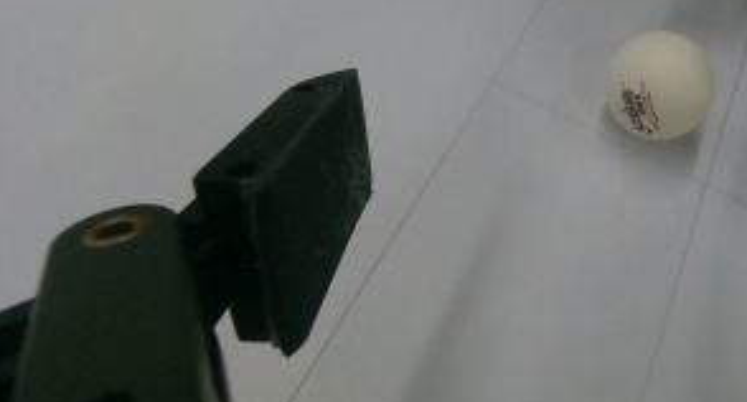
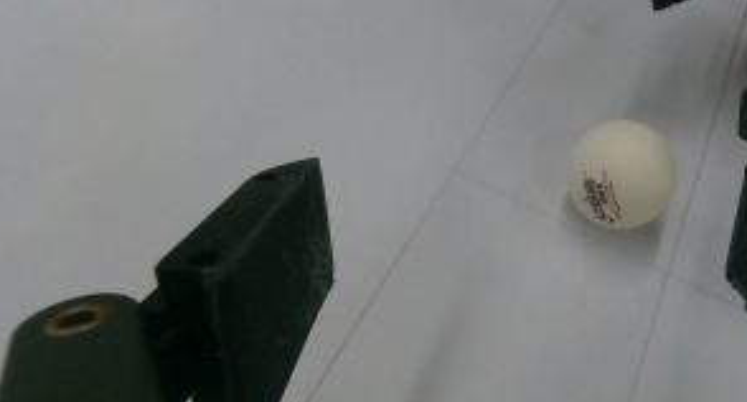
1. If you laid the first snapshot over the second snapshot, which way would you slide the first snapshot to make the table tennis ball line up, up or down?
down
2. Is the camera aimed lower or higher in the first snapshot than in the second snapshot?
lower
